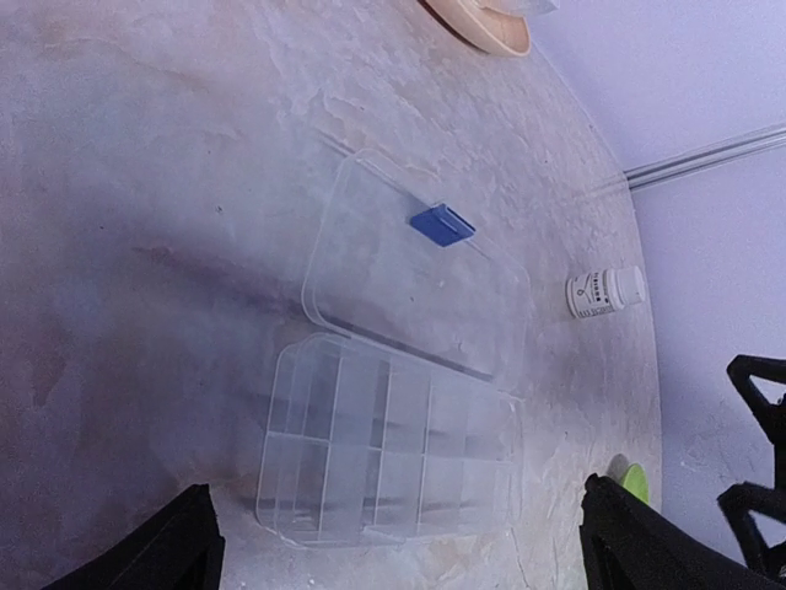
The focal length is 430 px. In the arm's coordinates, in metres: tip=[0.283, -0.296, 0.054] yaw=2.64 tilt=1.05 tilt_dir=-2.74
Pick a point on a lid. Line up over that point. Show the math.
Lid: pixel (448, 306)
Going straight down, the gripper lands at: (289, 489)
Error right in the image: about 0.085 m
Error up in the image: about 0.075 m
Image right, in the arm's axes = (cos(yaw), sin(yaw)) = (cos(2.64), sin(2.64)) = (-0.877, 0.481)
Image up, in the arm's axes = (-sin(yaw), cos(yaw)) = (-0.481, -0.877)
Move = error right * image right + error up * image up = 0.085 * (-0.877, 0.481) + 0.075 * (-0.481, -0.877) = (-0.111, -0.025) m
Target = tip + move = (0.283, -0.296) + (-0.111, -0.025) = (0.172, -0.321) m
Length of the move = sqrt((-0.111)^2 + (-0.025)^2) = 0.114 m
Lined up to begin with (within 0.02 m)? 0.114 >= 0.02, so no
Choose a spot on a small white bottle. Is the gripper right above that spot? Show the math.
Small white bottle: pixel (596, 294)
Going straight down, the gripper lands at: (289, 489)
Error right in the image: about 0.242 m
Error up in the image: about 0.108 m
Image right, in the arm's axes = (cos(yaw), sin(yaw)) = (cos(2.64), sin(2.64)) = (-0.877, 0.481)
Image up, in the arm's axes = (-sin(yaw), cos(yaw)) = (-0.481, -0.877)
Move = error right * image right + error up * image up = 0.242 * (-0.877, 0.481) + 0.108 * (-0.481, -0.877) = (-0.264, 0.022) m
Target = tip + move = (0.283, -0.296) + (-0.264, 0.022) = (0.019, -0.274) m
Length of the move = sqrt((-0.264)^2 + 0.022^2) = 0.265 m
Lined up (within 0.02 m)? 0.265 >= 0.02, so no
